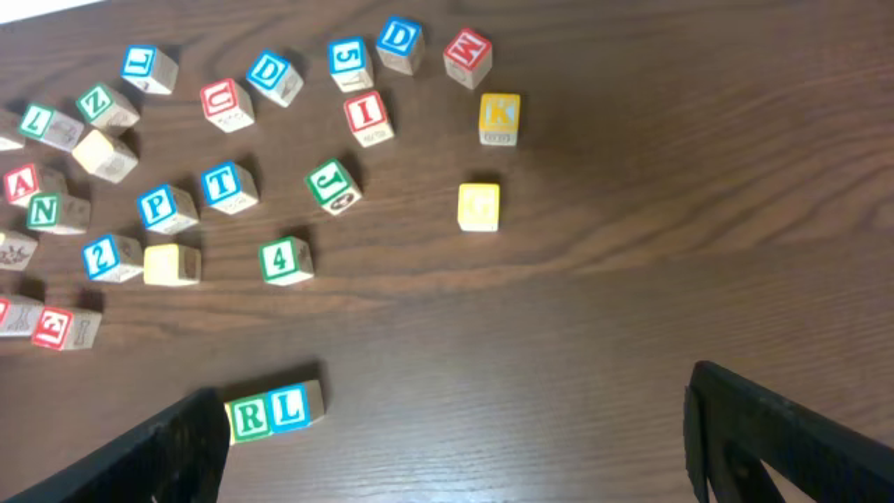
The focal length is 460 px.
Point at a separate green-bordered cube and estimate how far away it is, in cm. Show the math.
Pixel: (330, 182)
Edge pixels: (318, 166), (346, 207)
Size in the image = sqrt((346 - 318)**2 + (207 - 166)**2) = 50 px
Real size ~ 3.9 cm
Depth = focal length * real size / size in the image = 460 * 3.9 / 50 = 35.9 cm
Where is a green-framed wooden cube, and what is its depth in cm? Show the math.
Pixel: (287, 264)
Edge pixels: (262, 266), (310, 256)
Size in the image = sqrt((310 - 262)**2 + (266 - 256)**2) = 49 px
Real size ~ 3.7 cm
Depth = focal length * real size / size in the image = 460 * 3.7 / 49 = 34.7 cm
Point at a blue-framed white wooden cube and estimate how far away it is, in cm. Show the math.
Pixel: (349, 56)
Edge pixels: (329, 69), (369, 60)
Size in the image = sqrt((369 - 329)**2 + (69 - 60)**2) = 41 px
Real size ~ 3.4 cm
Depth = focal length * real size / size in the image = 460 * 3.4 / 41 = 38.1 cm
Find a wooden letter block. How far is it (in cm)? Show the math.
Pixel: (150, 69)
Edge pixels: (144, 92), (155, 48)
Size in the image = sqrt((155 - 144)**2 + (92 - 48)**2) = 45 px
Real size ~ 4.1 cm
Depth = focal length * real size / size in the image = 460 * 4.1 / 45 = 41.9 cm
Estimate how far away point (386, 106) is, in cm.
39.7
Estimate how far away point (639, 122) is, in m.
0.368
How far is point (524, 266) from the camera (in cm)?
35.8
